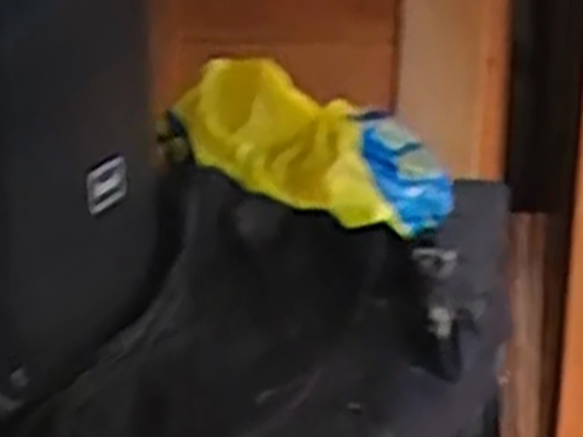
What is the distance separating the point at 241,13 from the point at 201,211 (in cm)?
66.0

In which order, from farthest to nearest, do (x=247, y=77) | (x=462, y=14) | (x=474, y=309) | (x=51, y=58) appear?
1. (x=462, y=14)
2. (x=247, y=77)
3. (x=474, y=309)
4. (x=51, y=58)

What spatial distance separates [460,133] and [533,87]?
1.285ft

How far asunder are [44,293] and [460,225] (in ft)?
1.55

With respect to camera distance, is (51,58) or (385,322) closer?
(51,58)

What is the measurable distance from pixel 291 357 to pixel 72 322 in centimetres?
15.1

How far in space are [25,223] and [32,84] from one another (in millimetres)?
89

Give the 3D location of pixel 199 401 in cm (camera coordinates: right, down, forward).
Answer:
(-5.8, 11.6, 77.5)

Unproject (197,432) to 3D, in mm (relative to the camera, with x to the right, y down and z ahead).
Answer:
(-56, 128, 727)

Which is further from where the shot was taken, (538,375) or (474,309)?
(538,375)

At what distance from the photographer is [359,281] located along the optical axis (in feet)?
2.94

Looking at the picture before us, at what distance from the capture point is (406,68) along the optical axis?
173.7 centimetres

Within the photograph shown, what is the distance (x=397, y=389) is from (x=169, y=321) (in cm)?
16.0

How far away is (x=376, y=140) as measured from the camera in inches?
42.45

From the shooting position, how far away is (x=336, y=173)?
1.06 metres

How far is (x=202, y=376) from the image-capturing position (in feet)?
2.64

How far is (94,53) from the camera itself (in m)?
0.78

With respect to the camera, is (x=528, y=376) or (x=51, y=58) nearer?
(x=51, y=58)

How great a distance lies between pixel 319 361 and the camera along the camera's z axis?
0.84 m

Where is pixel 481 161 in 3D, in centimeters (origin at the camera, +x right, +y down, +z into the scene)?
(27.4, -8.3, 180.6)

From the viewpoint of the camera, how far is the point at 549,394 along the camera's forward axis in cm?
184.5

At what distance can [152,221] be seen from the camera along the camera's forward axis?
2.951 ft

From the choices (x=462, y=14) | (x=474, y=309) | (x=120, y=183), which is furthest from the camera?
(x=462, y=14)
